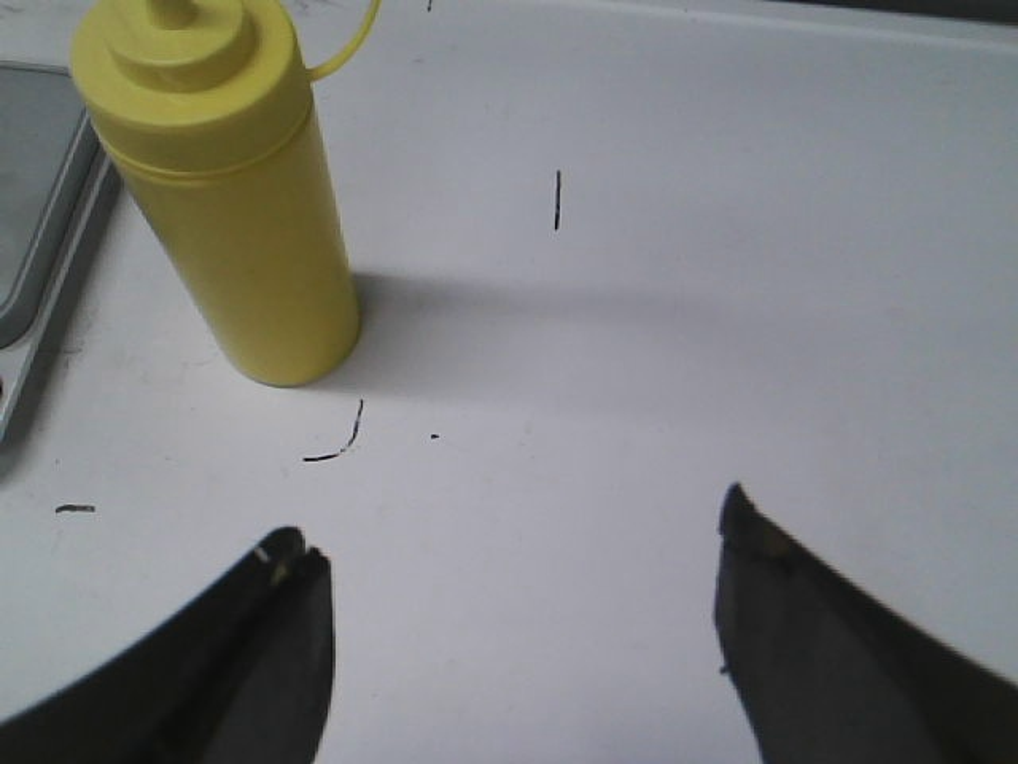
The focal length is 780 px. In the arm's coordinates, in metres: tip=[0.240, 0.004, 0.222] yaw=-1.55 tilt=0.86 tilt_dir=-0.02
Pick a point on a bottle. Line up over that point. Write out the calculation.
Bottle: pixel (196, 86)
Going straight down, the gripper lands at: (502, 714)
Offset right in the image ≈ -0.082 m
Offset up in the image ≈ 0.140 m
Image right, in the arm's axes = (cos(yaw), sin(yaw)) = (cos(-1.55), sin(-1.55)) = (0.021, -1.000)
Image up, in the arm's axes = (-sin(yaw), cos(yaw)) = (1.000, 0.021)
Move = offset right × image right + offset up × image up = -0.082 × (0.021, -1.000) + 0.140 × (1.000, 0.021) = (0.138, 0.085) m
New position = tip + move = (0.240, 0.004) + (0.138, 0.085) = (0.378, 0.089) m
Length of the move = √(0.138² + 0.085²) = 0.162 m
Lined up to begin with (within 0.02 m)? 0.162 ≥ 0.02, so no
